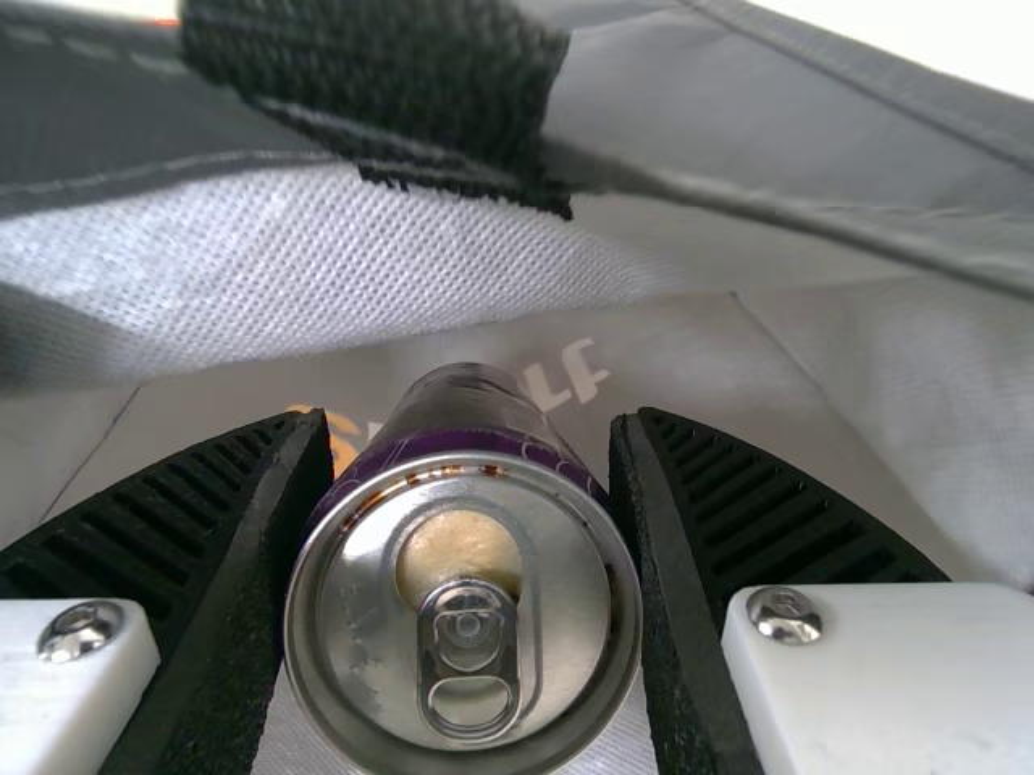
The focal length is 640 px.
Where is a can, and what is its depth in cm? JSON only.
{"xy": [464, 612], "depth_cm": 9.0}
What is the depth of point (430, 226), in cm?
8.8
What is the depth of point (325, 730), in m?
0.09
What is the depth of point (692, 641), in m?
0.07
